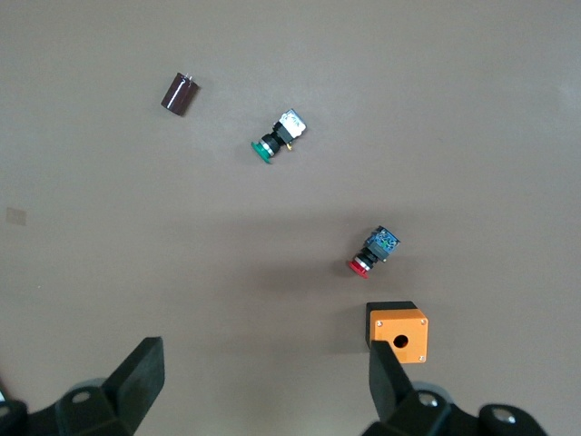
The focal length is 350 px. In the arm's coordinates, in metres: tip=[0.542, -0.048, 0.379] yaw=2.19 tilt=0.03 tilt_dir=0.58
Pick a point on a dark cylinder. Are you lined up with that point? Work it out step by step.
Dark cylinder: pixel (182, 90)
Spot straight below the gripper: (283, 221)
Error right in the image ≈ -0.136 m
Error up in the image ≈ 0.189 m
Image right, in the arm's axes = (cos(yaw), sin(yaw)) = (cos(2.19), sin(2.19)) = (-0.580, 0.814)
Image up, in the arm's axes = (-sin(yaw), cos(yaw)) = (-0.814, -0.580)
Move = error right × image right + error up × image up = -0.136 × (-0.580, 0.814) + 0.189 × (-0.814, -0.580) = (-0.075, -0.220) m
Goal = tip + move = (0.542, -0.048) + (-0.075, -0.220) = (0.467, -0.268) m
Length of the move = √((-0.075)² + (-0.220)²) = 0.232 m
Lined up (within 0.02 m)? 0.232 ≥ 0.02, so no
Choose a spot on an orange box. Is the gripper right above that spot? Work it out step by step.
Orange box: pixel (396, 322)
Spot straight below the gripper: (283, 221)
Error right in the image ≈ 0.163 m
Error up in the image ≈ -0.142 m
Image right, in the arm's axes = (cos(yaw), sin(yaw)) = (cos(2.19), sin(2.19)) = (-0.580, 0.814)
Image up, in the arm's axes = (-sin(yaw), cos(yaw)) = (-0.814, -0.580)
Move = error right × image right + error up × image up = 0.163 × (-0.580, 0.814) + (-0.142) × (-0.814, -0.580) = (0.021, 0.215) m
Goal = tip + move = (0.542, -0.048) + (0.021, 0.215) = (0.563, 0.167) m
Length of the move = √(0.021² + 0.215²) = 0.216 m
Lined up (within 0.02 m)? 0.216 ≥ 0.02, so no
